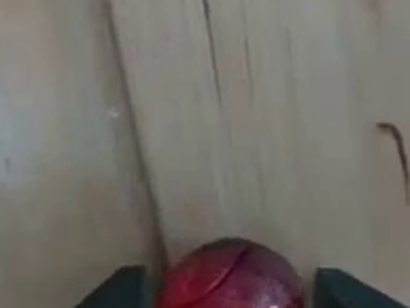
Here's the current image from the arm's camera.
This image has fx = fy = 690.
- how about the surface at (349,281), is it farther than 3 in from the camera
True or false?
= true
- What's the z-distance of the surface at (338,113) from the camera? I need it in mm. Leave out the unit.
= 109
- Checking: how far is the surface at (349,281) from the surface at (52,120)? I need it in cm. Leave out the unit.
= 5.1
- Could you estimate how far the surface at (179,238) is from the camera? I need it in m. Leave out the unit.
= 0.109
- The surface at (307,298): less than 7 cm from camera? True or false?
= false
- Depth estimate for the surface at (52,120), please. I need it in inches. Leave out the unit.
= 4.2
